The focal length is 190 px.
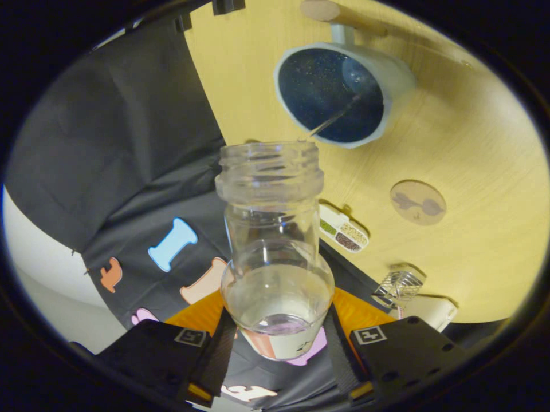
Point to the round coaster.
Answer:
(419, 201)

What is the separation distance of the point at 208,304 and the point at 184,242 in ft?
2.760

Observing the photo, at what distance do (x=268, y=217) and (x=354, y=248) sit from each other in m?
0.483

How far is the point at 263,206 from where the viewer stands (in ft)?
0.236

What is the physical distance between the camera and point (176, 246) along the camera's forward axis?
32.52 inches

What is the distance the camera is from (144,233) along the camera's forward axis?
889mm

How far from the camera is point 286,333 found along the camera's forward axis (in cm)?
7.8

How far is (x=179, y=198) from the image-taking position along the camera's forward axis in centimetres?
92.8

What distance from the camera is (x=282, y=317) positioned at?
0.080 m

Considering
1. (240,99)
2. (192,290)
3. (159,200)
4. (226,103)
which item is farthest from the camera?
(159,200)

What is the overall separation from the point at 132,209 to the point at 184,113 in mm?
713

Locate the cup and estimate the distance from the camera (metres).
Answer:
[343, 91], 0.178 metres

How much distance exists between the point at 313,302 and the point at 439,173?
249 mm

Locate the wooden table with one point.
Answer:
[485, 172]

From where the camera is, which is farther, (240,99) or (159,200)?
(159,200)

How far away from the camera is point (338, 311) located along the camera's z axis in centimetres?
9.0

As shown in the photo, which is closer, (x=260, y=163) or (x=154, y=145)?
(x=260, y=163)

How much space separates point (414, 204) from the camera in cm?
25.3

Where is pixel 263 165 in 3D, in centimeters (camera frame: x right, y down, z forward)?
(-0.5, -1.8, 7.0)

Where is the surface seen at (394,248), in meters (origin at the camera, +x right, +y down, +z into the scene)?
(0.289, 0.116, 0.378)
